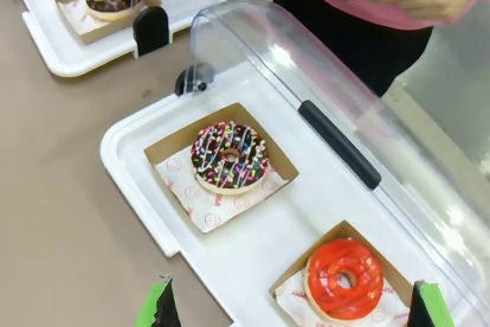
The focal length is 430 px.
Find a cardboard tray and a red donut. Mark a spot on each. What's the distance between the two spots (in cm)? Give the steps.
Cardboard tray: pixel (343, 230), depth: about 49.5 cm
Red donut: pixel (348, 300), depth: about 45.4 cm
Gap in the image plane: about 7.3 cm
Depth gap = 49.5 - 45.4 = 4.1 cm
Total distance = sqrt(gap in the image plane^2 + depth gap^2) = sqrt(7.3^2 + 4.1^2) = 8.4 cm
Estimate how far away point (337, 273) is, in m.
0.469
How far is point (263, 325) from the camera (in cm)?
44.7
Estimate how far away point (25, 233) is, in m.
0.439
